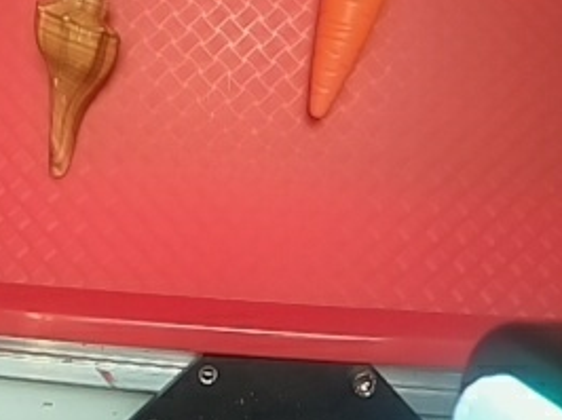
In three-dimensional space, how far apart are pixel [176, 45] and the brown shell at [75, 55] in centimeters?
4.5 centimeters.
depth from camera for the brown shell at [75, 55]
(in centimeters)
25.9 centimeters.
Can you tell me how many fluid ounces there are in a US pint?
There are 16 US fluid ounces in a US pint.
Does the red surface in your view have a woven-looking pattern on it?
Yes, it does.
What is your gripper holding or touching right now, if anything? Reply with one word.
Nothing
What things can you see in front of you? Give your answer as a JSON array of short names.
["brown shell", "orange carrot", "red tray", "black bracket with two screws", "metal rail"]
